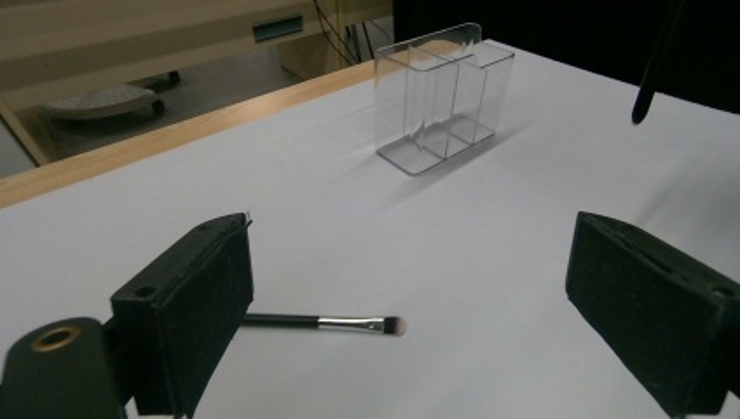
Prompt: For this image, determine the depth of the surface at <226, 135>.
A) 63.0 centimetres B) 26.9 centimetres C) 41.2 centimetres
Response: C)

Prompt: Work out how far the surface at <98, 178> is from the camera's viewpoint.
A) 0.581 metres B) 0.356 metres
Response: B)

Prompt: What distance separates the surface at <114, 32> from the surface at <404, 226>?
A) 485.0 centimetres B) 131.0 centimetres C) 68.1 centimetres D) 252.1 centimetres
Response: B)

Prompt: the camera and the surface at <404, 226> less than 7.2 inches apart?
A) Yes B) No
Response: B)

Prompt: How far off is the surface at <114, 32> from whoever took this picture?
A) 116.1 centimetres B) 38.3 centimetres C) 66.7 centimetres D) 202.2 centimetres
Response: A)

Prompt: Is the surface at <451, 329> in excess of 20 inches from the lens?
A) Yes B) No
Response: B)

